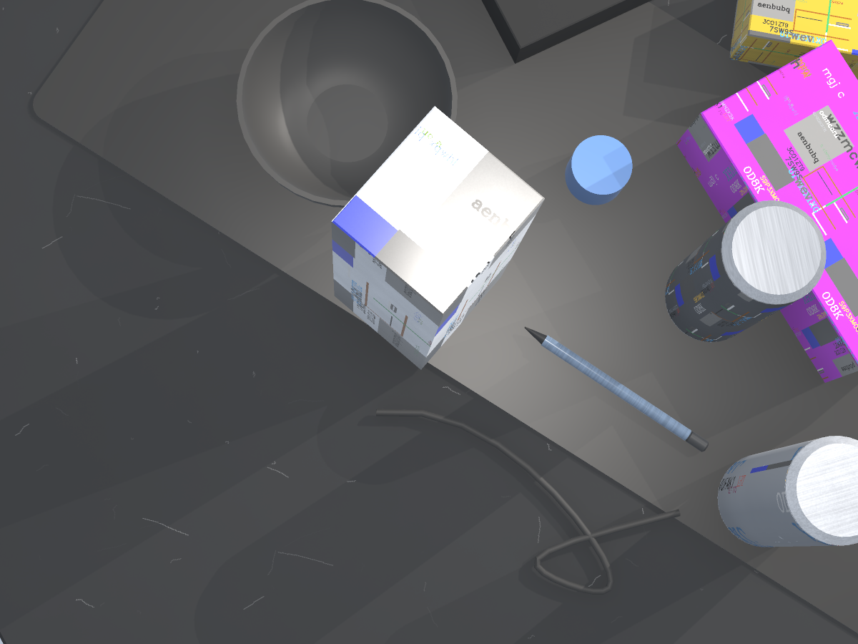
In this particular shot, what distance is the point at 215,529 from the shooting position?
2.591 ft

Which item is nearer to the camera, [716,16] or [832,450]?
[832,450]

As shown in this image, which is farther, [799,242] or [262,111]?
[262,111]

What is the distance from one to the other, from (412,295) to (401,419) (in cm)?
18.0

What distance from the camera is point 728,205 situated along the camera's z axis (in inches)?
32.11

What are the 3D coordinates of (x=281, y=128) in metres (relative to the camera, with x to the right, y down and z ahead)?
(-0.086, -0.113, 0.818)

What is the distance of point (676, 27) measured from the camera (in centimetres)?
85.4

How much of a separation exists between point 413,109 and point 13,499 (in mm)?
319

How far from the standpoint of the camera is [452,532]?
0.797 m

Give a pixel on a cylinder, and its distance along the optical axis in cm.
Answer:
[598,169], 81.1 cm

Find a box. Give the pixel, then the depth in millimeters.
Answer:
(429, 236), 633 millimeters

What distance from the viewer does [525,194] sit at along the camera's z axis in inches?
25.13

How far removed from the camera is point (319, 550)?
2.596 ft

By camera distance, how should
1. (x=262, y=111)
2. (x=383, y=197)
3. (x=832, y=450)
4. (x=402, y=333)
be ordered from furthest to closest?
(x=262, y=111)
(x=402, y=333)
(x=832, y=450)
(x=383, y=197)

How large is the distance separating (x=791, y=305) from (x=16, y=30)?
483 mm

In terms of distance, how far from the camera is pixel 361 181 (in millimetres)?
817

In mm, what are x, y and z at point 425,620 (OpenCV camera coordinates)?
(-2, 168, 788)

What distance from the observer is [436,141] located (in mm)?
640

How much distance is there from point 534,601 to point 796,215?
263 mm
